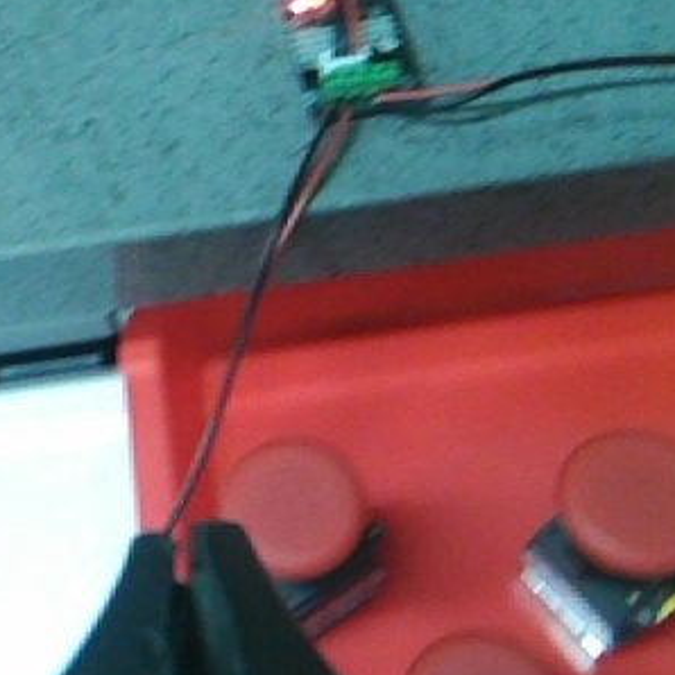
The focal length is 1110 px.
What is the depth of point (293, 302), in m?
0.37
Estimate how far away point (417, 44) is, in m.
0.34
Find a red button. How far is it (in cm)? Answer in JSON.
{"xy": [639, 506], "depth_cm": 27.7}
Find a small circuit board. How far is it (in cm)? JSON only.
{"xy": [338, 78], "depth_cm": 31.8}
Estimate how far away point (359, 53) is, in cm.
32.1
